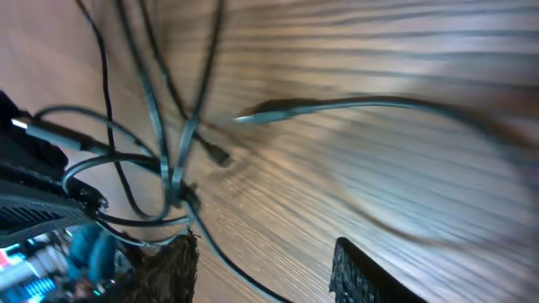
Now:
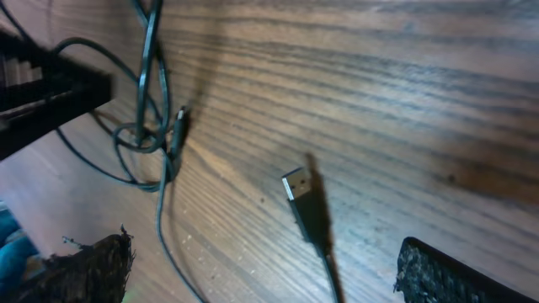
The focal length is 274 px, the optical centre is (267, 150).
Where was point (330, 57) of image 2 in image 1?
[241, 14]
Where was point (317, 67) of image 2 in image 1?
[236, 25]
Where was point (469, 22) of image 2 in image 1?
out of view
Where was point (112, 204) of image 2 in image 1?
[146, 176]
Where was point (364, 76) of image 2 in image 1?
[264, 22]
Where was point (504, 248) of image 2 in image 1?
[380, 135]
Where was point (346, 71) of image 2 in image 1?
[253, 22]
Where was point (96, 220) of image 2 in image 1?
[140, 193]
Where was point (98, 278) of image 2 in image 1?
on the gripper
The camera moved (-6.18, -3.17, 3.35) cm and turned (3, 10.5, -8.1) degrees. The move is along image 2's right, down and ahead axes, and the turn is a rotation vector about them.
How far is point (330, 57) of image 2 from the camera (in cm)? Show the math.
Same point in image 1: (241, 14)
Lens distortion: small
Without the rotation = (241, 14) rotated by (-3, -10.5, 8.1) degrees = (209, 22)
Parallax in x = 209 − 330 = -121 px
Pixels from centre = 209 − 267 = -58 px
Depth = (focal length × move right − pixels from centre × move ahead) / parallax = (274 × (-6.18) − (-58) × 3.35) / (-121) = (-1693.32 − (-194.3)) / (-121) = -1499.02 / (-121) = 12.4 cm
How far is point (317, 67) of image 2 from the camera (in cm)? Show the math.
Same point in image 1: (236, 25)
Lens distortion: small
Without the rotation = (236, 25) rotated by (-3, -10.5, 8.1) degrees = (202, 32)
Parallax in x = 202 − 317 = -115 px
Pixels from centre = 202 − 267 = -65 px
Depth = (focal length × move right − pixels from centre × move ahead) / parallax = (274 × (-6.18) − (-65) × 3.35) / (-115) = (-1693.32 − (-217.75)) / (-115) = -1475.57 / (-115) = 12.8 cm
